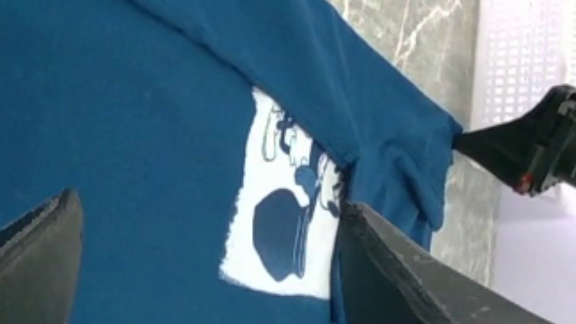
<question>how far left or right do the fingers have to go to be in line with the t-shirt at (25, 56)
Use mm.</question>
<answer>Left 80 mm</answer>
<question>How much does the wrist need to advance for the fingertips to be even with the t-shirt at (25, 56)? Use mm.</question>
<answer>117 mm</answer>
